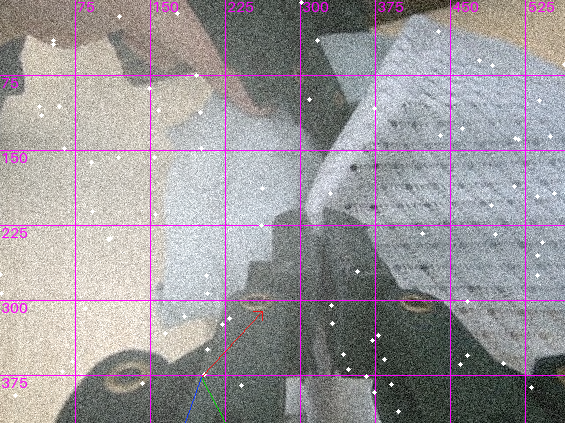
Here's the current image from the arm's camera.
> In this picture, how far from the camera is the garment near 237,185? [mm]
Roughly 152 mm from the viewpoint.
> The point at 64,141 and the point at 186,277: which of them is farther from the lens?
My answer is the point at 64,141.
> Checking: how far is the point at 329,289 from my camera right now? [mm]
Roughly 86 mm.
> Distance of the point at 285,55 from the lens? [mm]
That's 122 mm.
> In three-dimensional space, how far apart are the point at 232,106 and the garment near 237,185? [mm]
The distance is about 35 mm.
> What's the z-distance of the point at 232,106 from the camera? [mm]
The point at 232,106 sits about 160 mm away.
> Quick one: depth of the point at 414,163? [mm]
Around 145 mm.
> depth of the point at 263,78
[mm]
The point at 263,78 sits about 129 mm away.
